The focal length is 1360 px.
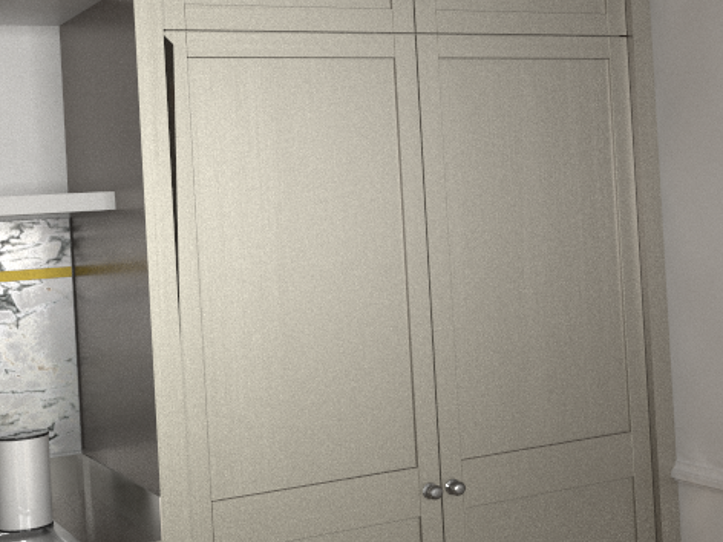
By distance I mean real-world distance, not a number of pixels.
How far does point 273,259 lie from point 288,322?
0.37 ft

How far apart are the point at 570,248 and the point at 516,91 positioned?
328 mm

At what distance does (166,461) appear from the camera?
2.29 metres

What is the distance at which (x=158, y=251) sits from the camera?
7.46 ft

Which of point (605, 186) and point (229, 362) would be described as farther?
point (605, 186)

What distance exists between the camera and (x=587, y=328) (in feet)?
8.75

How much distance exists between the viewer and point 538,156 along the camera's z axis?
261 centimetres

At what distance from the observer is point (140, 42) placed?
225 cm

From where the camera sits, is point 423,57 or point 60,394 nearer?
point 423,57

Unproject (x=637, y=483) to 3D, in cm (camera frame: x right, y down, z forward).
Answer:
(55, 42, 271)

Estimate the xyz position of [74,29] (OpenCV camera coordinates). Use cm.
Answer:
(-54, -46, 262)

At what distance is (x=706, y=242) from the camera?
2579mm

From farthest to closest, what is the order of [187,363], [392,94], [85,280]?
[85,280] > [392,94] > [187,363]

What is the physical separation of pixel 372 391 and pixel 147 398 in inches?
15.9

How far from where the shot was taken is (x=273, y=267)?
7.84ft

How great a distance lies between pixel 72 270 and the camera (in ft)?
9.03

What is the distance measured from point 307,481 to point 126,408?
0.34m

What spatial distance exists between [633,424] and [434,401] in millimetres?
455

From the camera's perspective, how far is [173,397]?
7.52 ft

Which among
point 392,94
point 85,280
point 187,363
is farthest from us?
point 85,280

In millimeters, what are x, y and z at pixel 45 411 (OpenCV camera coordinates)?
(-609, 269, 2729)

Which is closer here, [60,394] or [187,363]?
[187,363]

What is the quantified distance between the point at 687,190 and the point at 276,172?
82 centimetres
